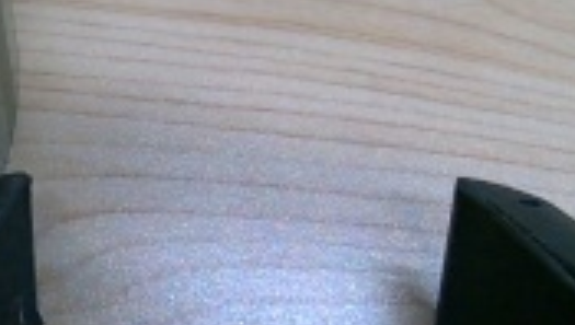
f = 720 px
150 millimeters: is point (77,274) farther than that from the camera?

No.

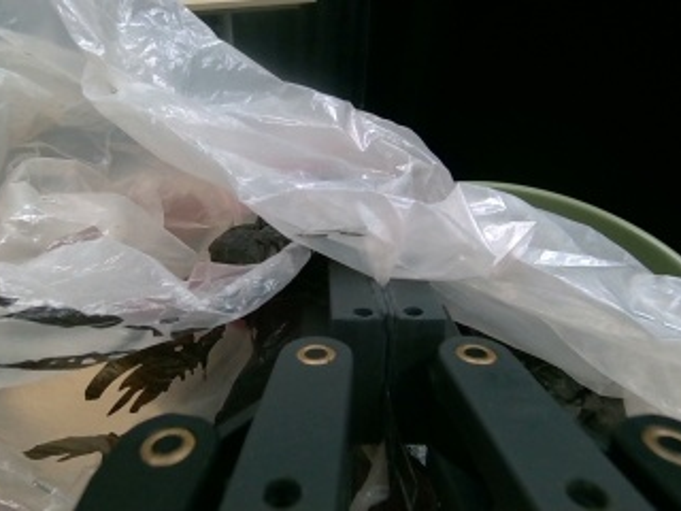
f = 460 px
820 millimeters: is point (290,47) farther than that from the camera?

Yes.

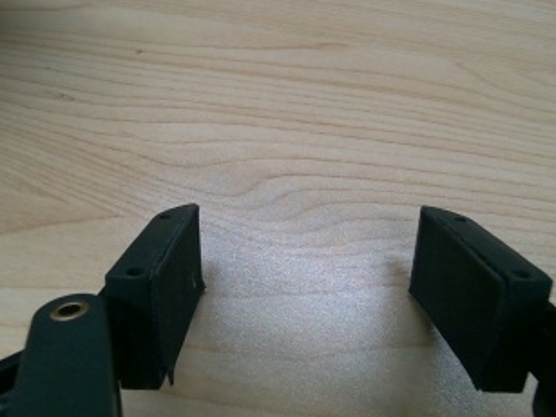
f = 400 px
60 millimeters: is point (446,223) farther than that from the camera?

Yes.

